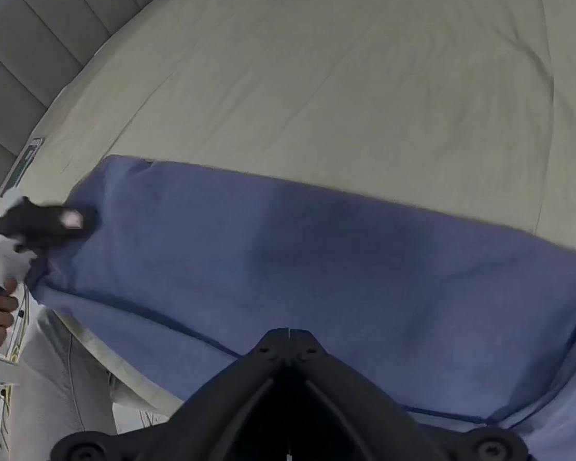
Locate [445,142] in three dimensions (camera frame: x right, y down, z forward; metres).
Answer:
(0.125, -0.067, 0.205)

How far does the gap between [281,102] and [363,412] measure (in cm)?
27.7

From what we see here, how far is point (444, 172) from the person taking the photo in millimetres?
197

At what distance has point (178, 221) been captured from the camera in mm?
245

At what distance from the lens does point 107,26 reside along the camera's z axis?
65.3 cm

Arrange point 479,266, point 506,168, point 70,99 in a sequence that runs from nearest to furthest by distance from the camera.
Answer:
1. point 479,266
2. point 506,168
3. point 70,99

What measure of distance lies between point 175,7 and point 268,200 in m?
0.683

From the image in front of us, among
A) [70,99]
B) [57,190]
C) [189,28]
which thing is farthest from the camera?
[70,99]

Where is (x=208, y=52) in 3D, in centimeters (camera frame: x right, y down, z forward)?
(-11.8, -26.3, 37.4)

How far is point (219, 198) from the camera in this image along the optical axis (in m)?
0.242

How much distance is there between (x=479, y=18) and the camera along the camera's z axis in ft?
0.814

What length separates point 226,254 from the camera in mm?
217

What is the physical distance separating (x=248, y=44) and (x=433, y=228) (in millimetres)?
340

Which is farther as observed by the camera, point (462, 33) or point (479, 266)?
point (462, 33)

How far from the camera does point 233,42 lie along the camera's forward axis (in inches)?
14.33

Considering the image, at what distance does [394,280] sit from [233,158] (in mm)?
175

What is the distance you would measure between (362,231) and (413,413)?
120mm

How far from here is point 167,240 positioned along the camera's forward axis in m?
0.239

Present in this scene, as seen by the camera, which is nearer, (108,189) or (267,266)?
(267,266)

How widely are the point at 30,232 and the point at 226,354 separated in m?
0.234

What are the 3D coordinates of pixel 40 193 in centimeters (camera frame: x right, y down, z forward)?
(-41.8, -5.4, 38.0)

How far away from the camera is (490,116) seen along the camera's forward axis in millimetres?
200

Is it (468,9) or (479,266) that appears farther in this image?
(468,9)
